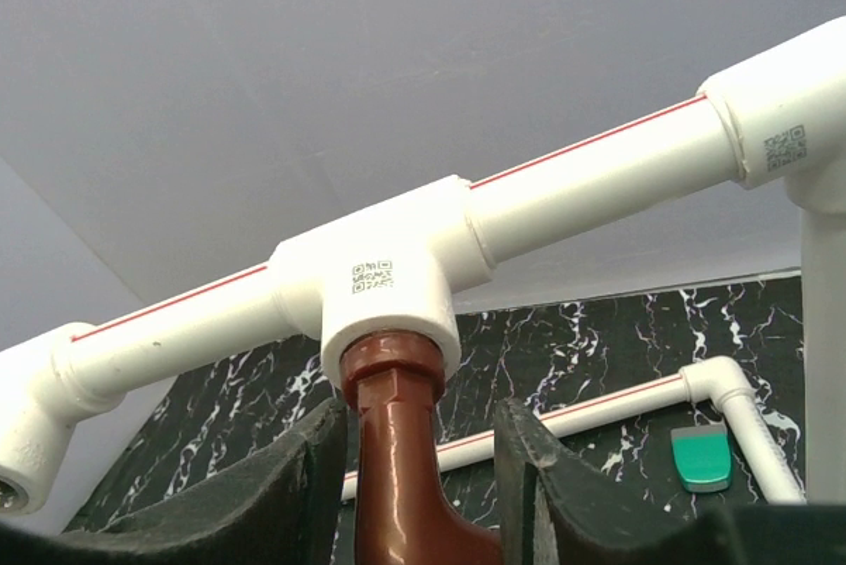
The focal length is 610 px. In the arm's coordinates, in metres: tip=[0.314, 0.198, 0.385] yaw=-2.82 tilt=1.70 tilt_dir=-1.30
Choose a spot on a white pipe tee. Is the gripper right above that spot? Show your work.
White pipe tee: at (387, 286)
Spot straight below the gripper: (418, 413)
Error right in the image ~ -0.002 m
Error up in the image ~ 0.030 m
Image right, in the arm's axes = (cos(yaw), sin(yaw)) = (cos(-2.82), sin(-2.82)) = (-0.949, -0.316)
Image up, in the arm's axes = (-sin(yaw), cos(yaw)) = (0.316, -0.949)
Move = error right * image right + error up * image up = -0.002 * (-0.949, -0.316) + 0.030 * (0.316, -0.949) = (0.011, -0.028) m
New position = tip + move = (0.314, 0.198) + (0.011, -0.028) = (0.325, 0.170) m
Length of the move = sqrt(0.011**2 + (-0.028)**2) = 0.030 m
Lined up (within 0.02 m)? 0.030 >= 0.02, so no
